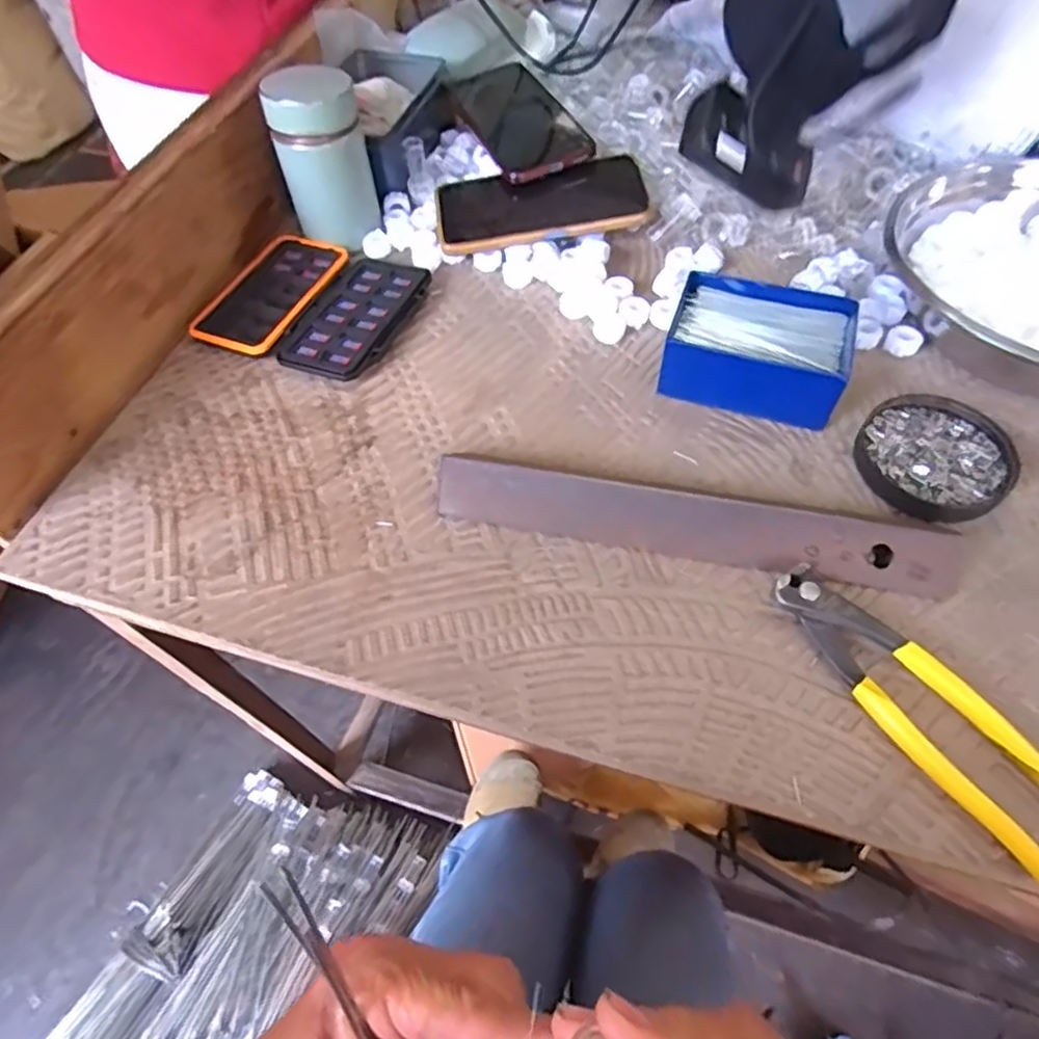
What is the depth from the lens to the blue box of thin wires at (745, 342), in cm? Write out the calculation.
Edges: (668, 331), (851, 371)
Actual size parallel to the image plane ≈ 12.5 cm
Size in pixels = √((851 - 668)² + (371 - 331)²) = 187 px
Focal length ≈ 670 px
Distance from the camera = focal length × actual size / size in pixels = 670 × 12.5 / 187 = 44.8 cm
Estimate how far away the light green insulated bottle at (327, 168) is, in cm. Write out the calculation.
Edges: (302, 64), (348, 251)
Actual size parallel to the image plane ≈ 15.3 cm
Size in pixels = √((348 - 302)² + (251 - 64)²) = 193 px
Distance from the camera = focal length × actual size / size in pixels = 670 × 15.3 / 193 = 53.1 cm
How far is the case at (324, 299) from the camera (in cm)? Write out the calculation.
Edges: (188, 331), (430, 274)
Actual size parallel to the image plane ≈ 19.0 cm
Size in pixels = √((430 - 188)² + (331 - 274)²) = 249 px
Distance from the camera = focal length × actual size / size in pixels = 670 × 19.0 / 249 = 51.1 cm
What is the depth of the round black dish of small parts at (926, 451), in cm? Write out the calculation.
Edges: (853, 457), (1019, 457)
Actual size parallel to the image plane ≈ 10.2 cm
Size in pixels = 1019 - 853 = 166 px
Distance from the camera = focal length × actual size / size in pixels = 670 × 10.2 / 166 = 41.2 cm
